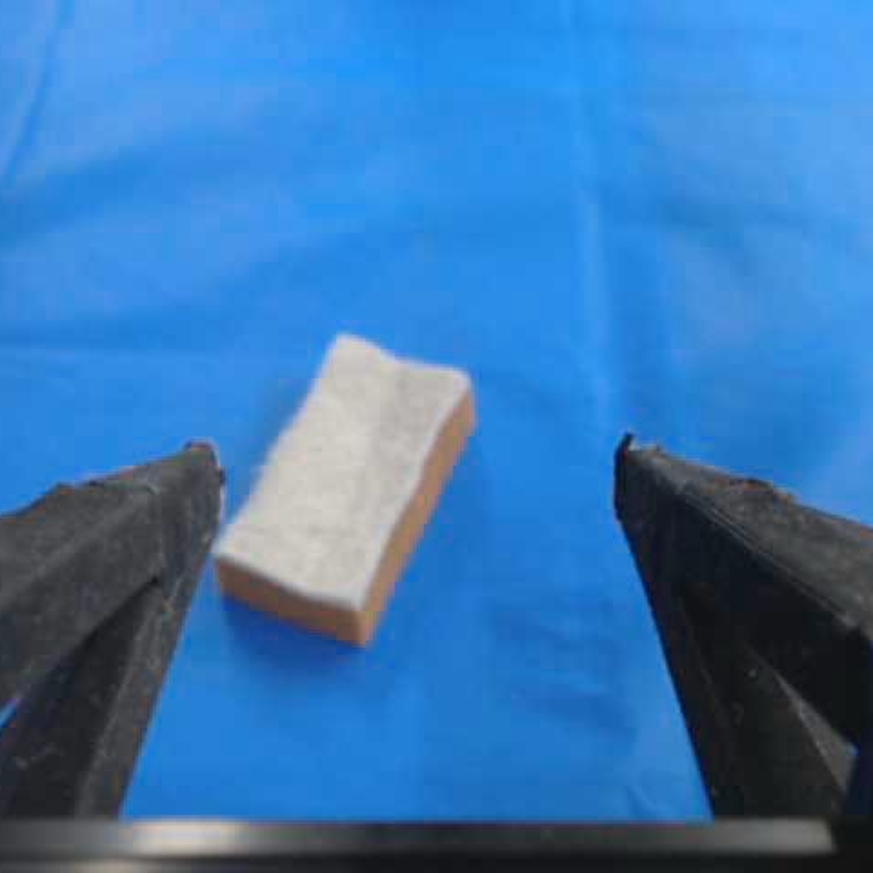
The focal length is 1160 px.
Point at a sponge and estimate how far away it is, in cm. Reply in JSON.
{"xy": [346, 484], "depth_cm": 40.6}
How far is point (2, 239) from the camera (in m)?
0.515
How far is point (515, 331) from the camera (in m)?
0.484
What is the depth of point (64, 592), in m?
0.111
